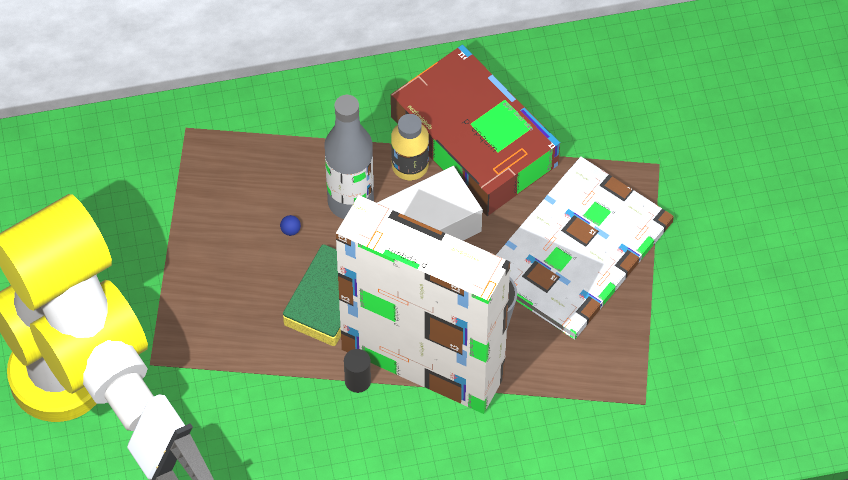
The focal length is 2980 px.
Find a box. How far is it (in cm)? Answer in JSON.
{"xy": [423, 303], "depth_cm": 352.8}
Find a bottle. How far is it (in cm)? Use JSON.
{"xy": [348, 158], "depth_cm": 371.2}
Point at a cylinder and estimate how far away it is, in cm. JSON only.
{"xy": [357, 370], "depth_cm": 366.9}
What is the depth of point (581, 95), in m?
3.934
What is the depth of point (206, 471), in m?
3.309
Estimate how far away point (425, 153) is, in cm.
383.0
